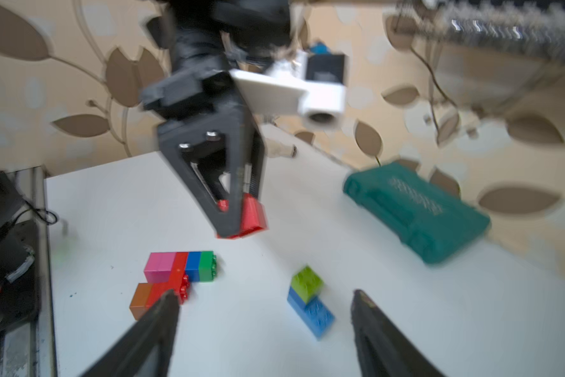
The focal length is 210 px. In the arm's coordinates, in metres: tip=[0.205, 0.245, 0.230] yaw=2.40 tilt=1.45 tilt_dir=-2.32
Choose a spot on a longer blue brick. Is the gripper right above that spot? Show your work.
Longer blue brick: pixel (318, 317)
Spot straight below the gripper: below the picture
Offset right in the picture ~ 0.086 m
Offset up in the picture ~ 0.097 m
Picture right, in the arm's axes = (cos(yaw), sin(yaw)) = (cos(2.40), sin(2.40)) = (-0.737, 0.675)
Picture up, in the arm's axes = (-sin(yaw), cos(yaw)) = (-0.675, -0.737)
Move = offset right * picture right + offset up * picture up = 0.086 * (-0.737, 0.675) + 0.097 * (-0.675, -0.737) = (-0.129, -0.013) m
Target = tip + move = (0.205, 0.245) + (-0.129, -0.013) = (0.076, 0.232) m
Length of the move = sqrt((-0.129)**2 + (-0.013)**2) = 0.130 m
Lined up (within 0.02 m)? 0.130 >= 0.02, so no
